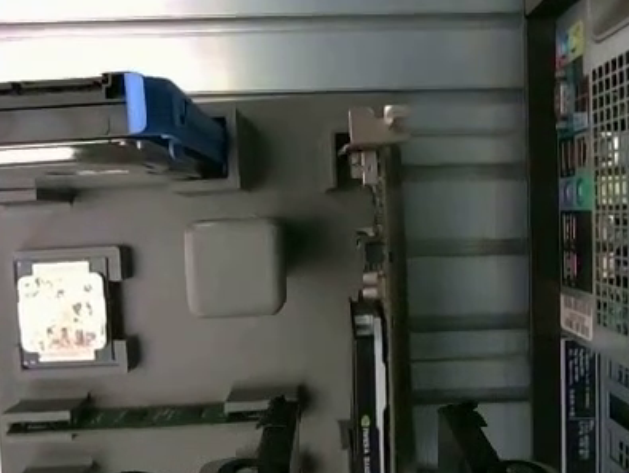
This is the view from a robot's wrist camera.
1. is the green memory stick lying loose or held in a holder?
held in a holder at both ends
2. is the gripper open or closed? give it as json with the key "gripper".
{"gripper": "open"}
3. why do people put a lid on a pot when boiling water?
it keeps the heat in so the water boils faster.
4. quick q: the thin dark strip near (367, 394) farther from cam than the spot at pixel (172, 91)? Yes or no?
Yes
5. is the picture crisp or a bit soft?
it's a bit soft and grainy, so the small print is hard to read.
